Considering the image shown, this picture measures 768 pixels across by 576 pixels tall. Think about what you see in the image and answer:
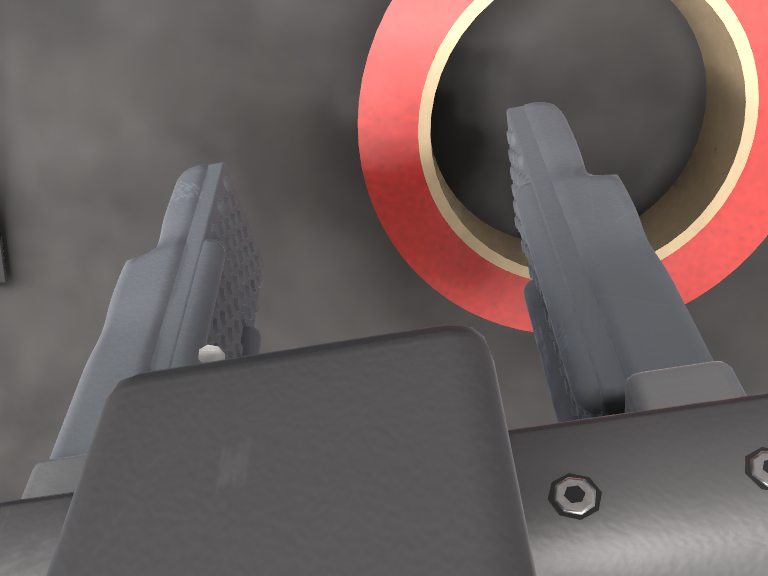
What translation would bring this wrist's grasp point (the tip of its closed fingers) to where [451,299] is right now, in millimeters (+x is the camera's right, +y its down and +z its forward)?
(20, 24, 40)

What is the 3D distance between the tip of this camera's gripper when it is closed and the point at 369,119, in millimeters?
31

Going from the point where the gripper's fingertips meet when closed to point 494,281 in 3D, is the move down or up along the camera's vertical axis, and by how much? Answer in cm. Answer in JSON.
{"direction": "down", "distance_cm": 1.9}

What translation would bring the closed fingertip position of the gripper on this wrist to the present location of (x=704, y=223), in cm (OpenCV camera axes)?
(8.4, 0.4, 3.0)

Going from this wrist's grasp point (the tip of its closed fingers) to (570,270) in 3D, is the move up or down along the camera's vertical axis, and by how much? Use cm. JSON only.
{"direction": "down", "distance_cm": 1.8}

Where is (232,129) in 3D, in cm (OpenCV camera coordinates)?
(-4.3, -4.5, 20.7)

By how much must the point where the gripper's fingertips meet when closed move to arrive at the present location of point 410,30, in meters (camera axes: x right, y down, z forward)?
(0.008, -0.040, 0.015)

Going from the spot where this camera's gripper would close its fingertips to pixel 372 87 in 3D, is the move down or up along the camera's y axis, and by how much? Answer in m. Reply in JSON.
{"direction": "up", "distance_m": 0.028}

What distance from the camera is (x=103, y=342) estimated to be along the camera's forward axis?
4.46 inches

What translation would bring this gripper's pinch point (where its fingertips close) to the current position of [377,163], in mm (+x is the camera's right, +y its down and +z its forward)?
(0, -10, 27)

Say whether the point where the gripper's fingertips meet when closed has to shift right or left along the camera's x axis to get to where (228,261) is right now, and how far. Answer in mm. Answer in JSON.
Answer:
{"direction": "left", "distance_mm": 28}

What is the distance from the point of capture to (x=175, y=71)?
20.1 cm

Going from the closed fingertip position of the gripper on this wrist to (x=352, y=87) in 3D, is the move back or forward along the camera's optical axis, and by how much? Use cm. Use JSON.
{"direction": "forward", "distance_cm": 4.4}

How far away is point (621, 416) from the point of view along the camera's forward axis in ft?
0.240

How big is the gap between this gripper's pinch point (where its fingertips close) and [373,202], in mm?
31

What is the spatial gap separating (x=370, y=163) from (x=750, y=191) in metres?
0.096

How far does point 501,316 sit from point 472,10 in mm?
79

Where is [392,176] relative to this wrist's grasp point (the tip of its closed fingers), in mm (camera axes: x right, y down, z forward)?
(4, -7, 28)

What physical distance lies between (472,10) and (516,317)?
0.262 feet

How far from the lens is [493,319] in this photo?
19.9 cm
